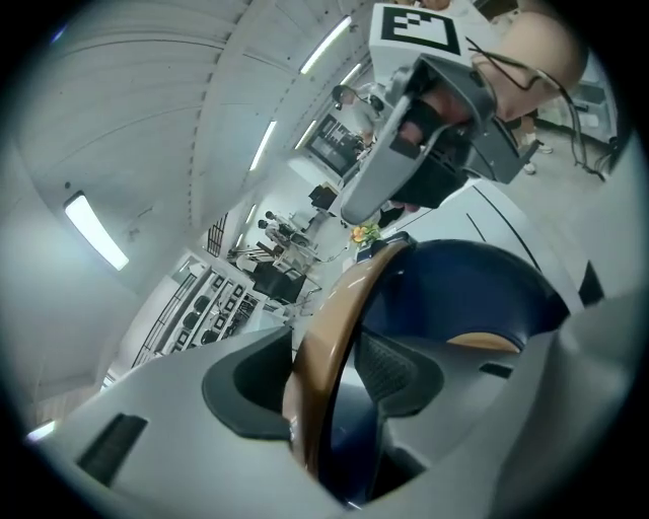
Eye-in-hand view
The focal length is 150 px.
Along the camera's viewing axis, point (208, 199) is 9.0 ft out.
Point (222, 176) is at a depth of 8.8 ft.
The range from the camera to point (318, 189) is 9.1 ft.
The camera depth at point (191, 226) is 9.1 ft.
Point (333, 281) and point (216, 318) are 7.0 ft apart.
